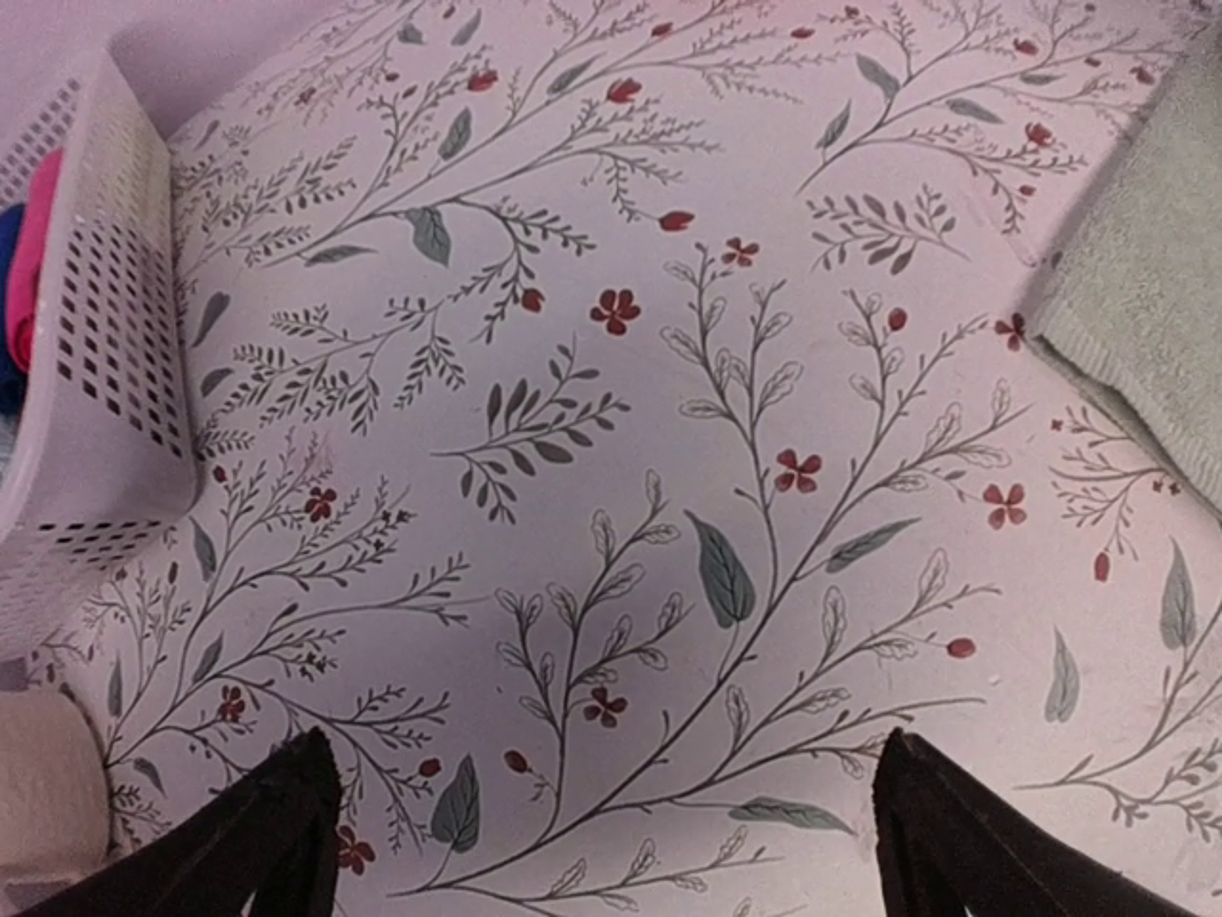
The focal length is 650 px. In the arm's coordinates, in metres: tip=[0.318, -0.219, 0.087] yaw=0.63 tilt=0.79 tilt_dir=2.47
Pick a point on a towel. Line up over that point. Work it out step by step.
Towel: at (1127, 319)
Where the gripper would land: (685, 721)
Offset right in the image ≈ 0.147 m
Offset up in the image ≈ 0.105 m
Image right, in the arm's axes = (cos(yaw), sin(yaw)) = (cos(0.63), sin(0.63)) = (0.808, 0.589)
Image up, in the arm's axes = (-sin(yaw), cos(yaw)) = (-0.589, 0.808)
Move = offset right * image right + offset up * image up = 0.147 * (0.808, 0.589) + 0.105 * (-0.589, 0.808) = (0.057, 0.171) m
New position = tip + move = (0.318, -0.219) + (0.057, 0.171) = (0.375, -0.048) m
Length of the move = sqrt(0.057^2 + 0.171^2) = 0.180 m
Lined up to begin with (within 0.02 m)? 0.180 >= 0.02, so no
